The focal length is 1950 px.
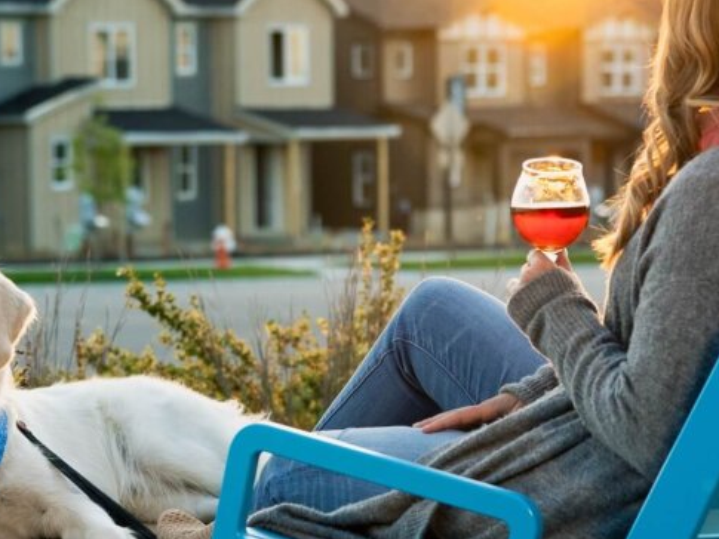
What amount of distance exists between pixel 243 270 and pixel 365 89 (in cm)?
2405

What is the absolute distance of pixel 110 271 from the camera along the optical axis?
32494mm

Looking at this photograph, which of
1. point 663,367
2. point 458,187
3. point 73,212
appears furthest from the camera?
point 458,187

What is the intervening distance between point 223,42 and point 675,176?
162ft

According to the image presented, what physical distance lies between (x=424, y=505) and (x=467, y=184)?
173ft

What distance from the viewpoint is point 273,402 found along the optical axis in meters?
7.05

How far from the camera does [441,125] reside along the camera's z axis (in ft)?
148

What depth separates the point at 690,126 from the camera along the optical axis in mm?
3458

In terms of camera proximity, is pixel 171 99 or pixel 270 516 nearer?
pixel 270 516

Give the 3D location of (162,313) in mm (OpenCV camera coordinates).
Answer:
(-753, 167, 7495)

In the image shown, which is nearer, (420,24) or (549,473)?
(549,473)

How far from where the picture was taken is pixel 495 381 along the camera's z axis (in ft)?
14.0

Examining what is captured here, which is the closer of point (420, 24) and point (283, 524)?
point (283, 524)

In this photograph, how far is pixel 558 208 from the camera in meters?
3.54

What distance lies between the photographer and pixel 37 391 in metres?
5.05

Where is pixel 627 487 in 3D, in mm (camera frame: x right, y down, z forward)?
(465, 379, 3376)

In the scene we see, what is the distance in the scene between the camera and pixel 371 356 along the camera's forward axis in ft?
14.6

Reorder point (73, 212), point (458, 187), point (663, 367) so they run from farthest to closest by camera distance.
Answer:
1. point (458, 187)
2. point (73, 212)
3. point (663, 367)

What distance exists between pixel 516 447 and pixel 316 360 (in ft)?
12.8

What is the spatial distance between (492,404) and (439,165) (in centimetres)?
5171

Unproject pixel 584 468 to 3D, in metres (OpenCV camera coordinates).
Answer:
(0.39, 0.35, 3.39)

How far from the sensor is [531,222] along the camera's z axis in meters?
3.56

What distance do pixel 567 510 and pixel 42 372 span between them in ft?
12.1
